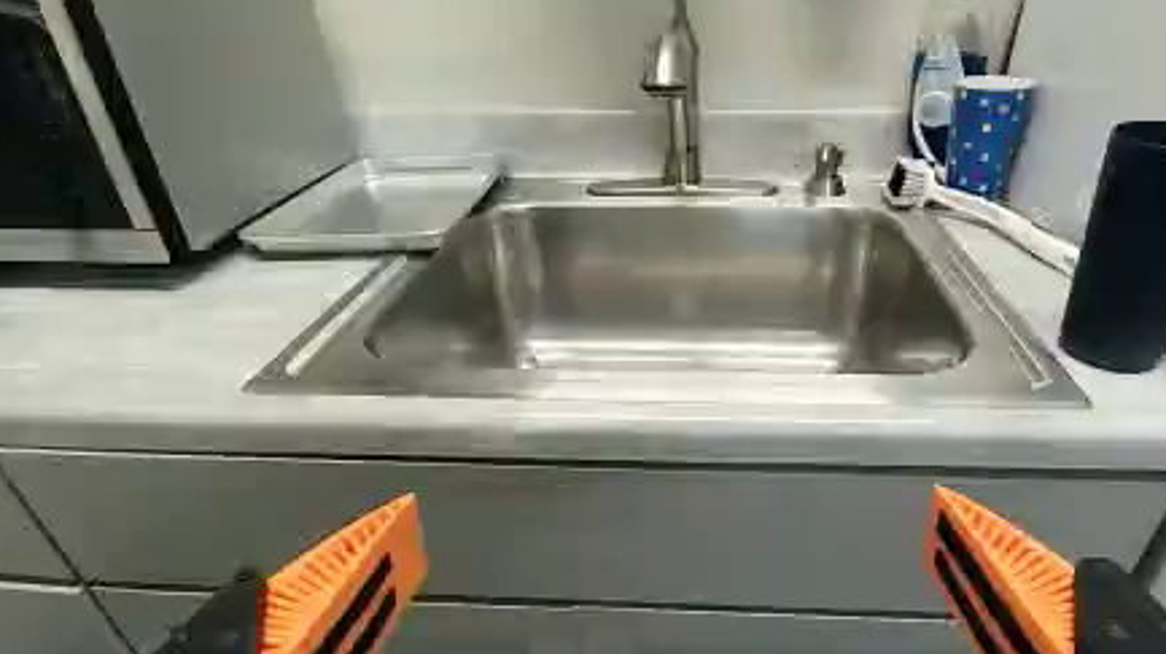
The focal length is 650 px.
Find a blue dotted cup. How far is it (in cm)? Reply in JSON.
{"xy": [986, 138], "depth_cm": 76.4}
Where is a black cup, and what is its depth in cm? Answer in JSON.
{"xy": [1159, 243], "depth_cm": 43.8}
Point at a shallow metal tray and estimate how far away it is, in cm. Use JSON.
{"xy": [378, 203], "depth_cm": 85.4}
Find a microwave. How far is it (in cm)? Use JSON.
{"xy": [187, 71], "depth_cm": 63.4}
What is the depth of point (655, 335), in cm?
91.8
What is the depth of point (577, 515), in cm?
50.8
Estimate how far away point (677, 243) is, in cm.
87.8
